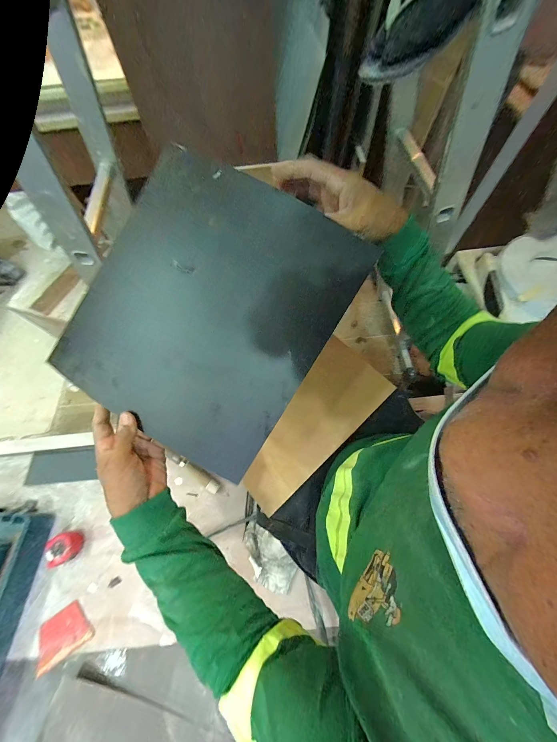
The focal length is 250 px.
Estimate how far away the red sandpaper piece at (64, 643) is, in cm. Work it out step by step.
Opposite edges: (36, 672), (93, 628)
Physical size ≈ 15.8 cm
Size in the image = √((93 - 36)² + (672 - 628)²) = 72 px
Depth = focal length · physical size / size in the image = 250 · 15.8 / 72 = 54.9 cm
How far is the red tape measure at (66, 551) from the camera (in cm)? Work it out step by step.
Opposite edges: (44, 556), (84, 538)
Physical size ≈ 10.7 cm
Size in the image = √((84 - 44)² + (556 - 538)²) = 44 px
Depth = focal length · physical size / size in the image = 250 · 10.7 / 44 = 60.8 cm
